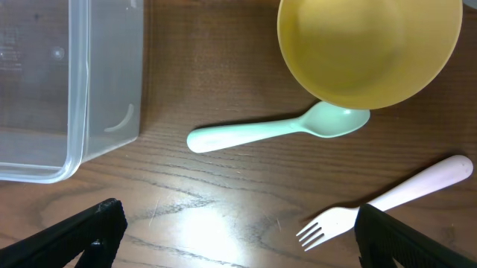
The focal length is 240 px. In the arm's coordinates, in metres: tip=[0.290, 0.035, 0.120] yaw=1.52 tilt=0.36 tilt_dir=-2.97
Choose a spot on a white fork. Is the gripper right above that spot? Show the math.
White fork: at (451, 170)
Where the gripper would land: (249, 159)
Error right in the image ≈ 0.172 m
Error up in the image ≈ -0.004 m
Image right, in the arm's axes = (cos(yaw), sin(yaw)) = (cos(1.52), sin(1.52)) = (0.051, 0.999)
Image up, in the arm's axes = (-sin(yaw), cos(yaw)) = (-0.999, 0.051)
Move = error right × image right + error up × image up = 0.172 × (0.051, 0.999) + (-0.004) × (-0.999, 0.051) = (0.013, 0.172) m
Target = tip + move = (0.290, 0.035) + (0.013, 0.172) = (0.303, 0.207) m
Length of the move = √(0.013² + 0.172²) = 0.172 m
Lined up (within 0.02 m)? 0.172 ≥ 0.02, so no
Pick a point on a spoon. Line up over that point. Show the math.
Spoon: at (329, 121)
Where the gripper would land: (249, 159)
Error right in the image ≈ 0.069 m
Error up in the image ≈ 0.038 m
Image right, in the arm's axes = (cos(yaw), sin(yaw)) = (cos(1.52), sin(1.52)) = (0.051, 0.999)
Image up, in the arm's axes = (-sin(yaw), cos(yaw)) = (-0.999, 0.051)
Move = error right × image right + error up × image up = 0.069 × (0.051, 0.999) + 0.038 × (-0.999, 0.051) = (-0.034, 0.071) m
Target = tip + move = (0.290, 0.035) + (-0.034, 0.071) = (0.256, 0.106) m
Length of the move = √((-0.034)² + 0.071²) = 0.079 m
Lined up before the move (within 0.02 m)? 0.079 ≥ 0.02, so no
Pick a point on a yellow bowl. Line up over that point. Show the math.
Yellow bowl: at (367, 48)
Where the gripper would land: (249, 159)
Error right in the image ≈ 0.100 m
Error up in the image ≈ 0.099 m
Image right, in the arm's axes = (cos(yaw), sin(yaw)) = (cos(1.52), sin(1.52)) = (0.051, 0.999)
Image up, in the arm's axes = (-sin(yaw), cos(yaw)) = (-0.999, 0.051)
Move = error right × image right + error up × image up = 0.100 × (0.051, 0.999) + 0.099 × (-0.999, 0.051) = (-0.094, 0.105) m
Target = tip + move = (0.290, 0.035) + (-0.094, 0.105) = (0.196, 0.140) m
Length of the move = √((-0.094)² + 0.105²) = 0.141 m
Lined up before the move (within 0.02 m)? 0.141 ≥ 0.02, so no
